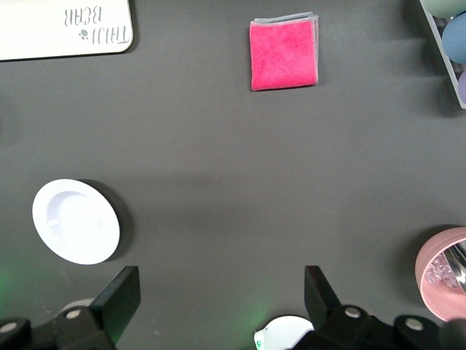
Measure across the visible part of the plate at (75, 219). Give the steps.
True size ≈ 22.0 cm
Edges: (42, 188), (110, 256)
Size in pixels = √((110 − 42)² + (256 − 188)²) = 96 px
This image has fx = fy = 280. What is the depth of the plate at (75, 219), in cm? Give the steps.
Depth = focal length × true size / size in pixels = 280 × 22.0 / 96 = 64.2 cm
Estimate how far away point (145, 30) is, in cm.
53.9
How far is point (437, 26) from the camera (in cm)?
46.2
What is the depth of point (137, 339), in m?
0.779
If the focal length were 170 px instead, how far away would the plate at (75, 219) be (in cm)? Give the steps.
Depth = focal length × true size / size in pixels = 170 × 22.0 / 96 = 39.0 cm
